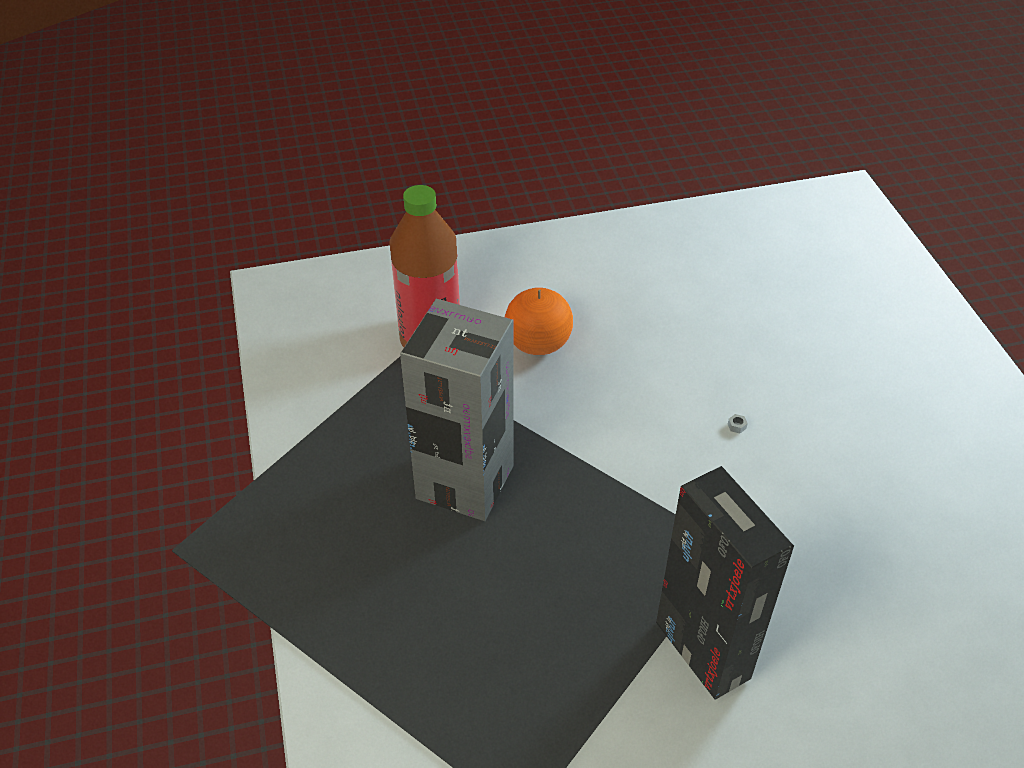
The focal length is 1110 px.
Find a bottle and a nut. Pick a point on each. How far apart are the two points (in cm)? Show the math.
Bottle: pixel (422, 260), depth ≈ 104.6 cm
Nut: pixel (737, 420), depth ≈ 107.7 cm
Gap across the image ≈ 34.0 cm
Depth gap = 107.7 − 104.6 = 3.1 cm
Total distance = √(gap across the image² + depth gap²) = √(34.0² + 3.1²) = 34.1 cm
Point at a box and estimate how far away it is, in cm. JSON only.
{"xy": [460, 407], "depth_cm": 89.3}
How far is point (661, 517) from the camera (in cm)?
100.0
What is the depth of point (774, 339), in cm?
115.8
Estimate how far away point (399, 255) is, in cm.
105.2
